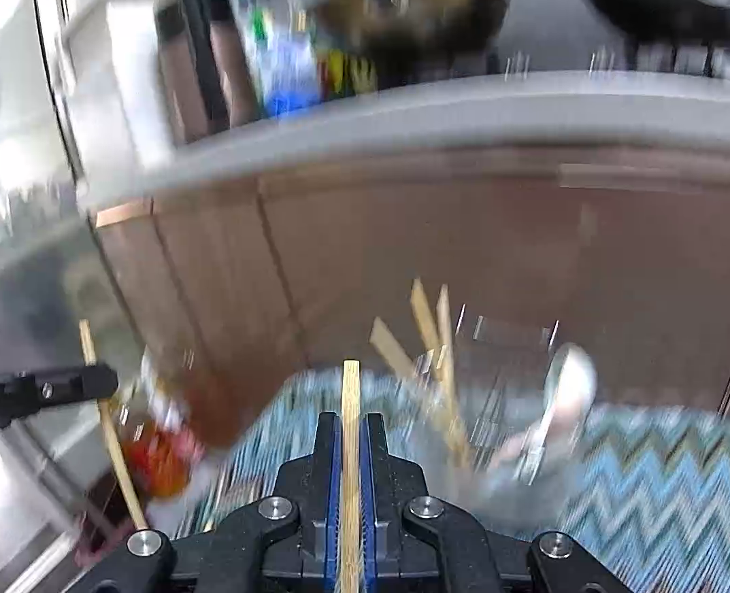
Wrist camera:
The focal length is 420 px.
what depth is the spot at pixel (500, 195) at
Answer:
0.367 metres
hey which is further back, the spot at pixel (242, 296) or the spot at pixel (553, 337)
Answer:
the spot at pixel (242, 296)
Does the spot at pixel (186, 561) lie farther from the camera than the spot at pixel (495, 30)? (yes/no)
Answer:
no
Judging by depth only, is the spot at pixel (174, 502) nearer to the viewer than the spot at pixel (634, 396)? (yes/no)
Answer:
no
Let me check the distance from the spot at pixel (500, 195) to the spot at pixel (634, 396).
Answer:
0.266 metres
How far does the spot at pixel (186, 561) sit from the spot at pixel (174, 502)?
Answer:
1.167 metres
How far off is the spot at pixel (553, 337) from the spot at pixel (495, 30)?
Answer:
0.474 metres
